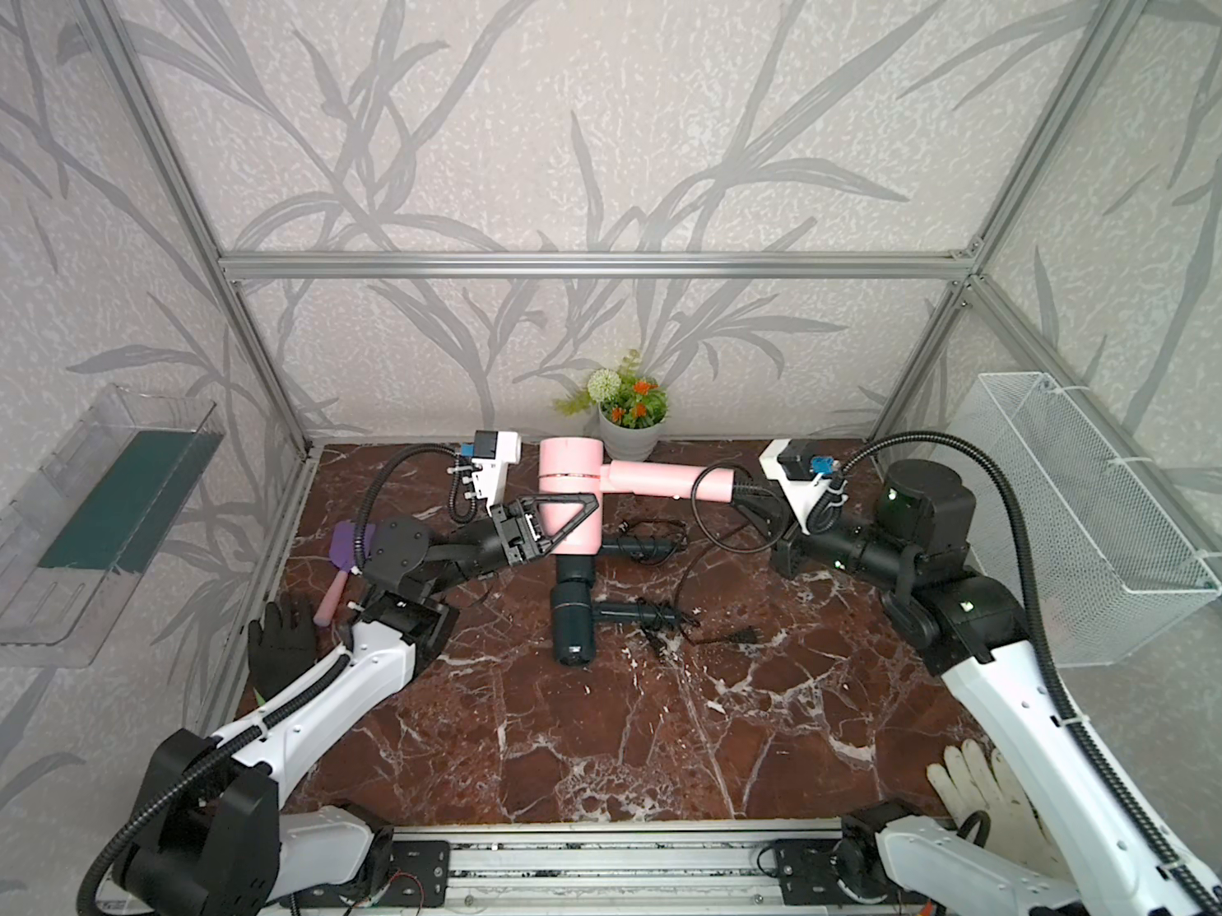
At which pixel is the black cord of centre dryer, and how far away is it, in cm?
(624, 523), 108.1 cm
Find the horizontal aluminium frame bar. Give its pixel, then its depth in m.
(926, 262), 0.983 m
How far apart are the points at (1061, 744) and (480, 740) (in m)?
0.660
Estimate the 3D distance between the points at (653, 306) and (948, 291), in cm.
48.7
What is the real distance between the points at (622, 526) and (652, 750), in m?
0.384
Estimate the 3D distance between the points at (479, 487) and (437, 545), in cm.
9.5
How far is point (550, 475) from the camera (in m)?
0.615
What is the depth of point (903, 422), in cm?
119.1
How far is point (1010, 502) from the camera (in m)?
0.503
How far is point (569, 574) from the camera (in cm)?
97.7
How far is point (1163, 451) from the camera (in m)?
0.689
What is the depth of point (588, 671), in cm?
92.5
